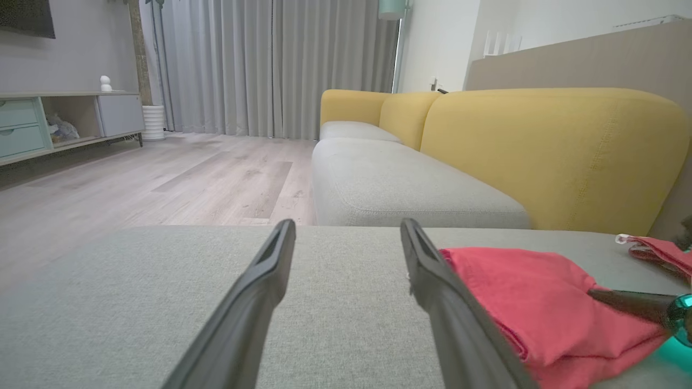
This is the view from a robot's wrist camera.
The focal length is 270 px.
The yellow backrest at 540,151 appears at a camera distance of 0.748 meters.
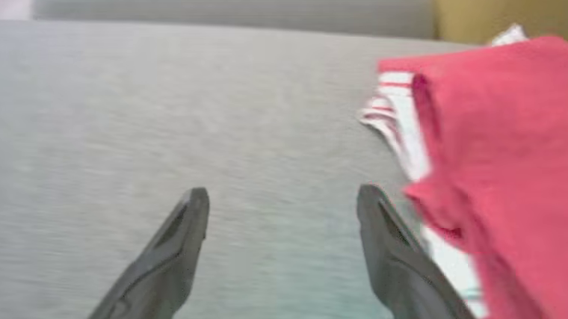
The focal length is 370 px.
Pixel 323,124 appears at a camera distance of 0.211 meters.
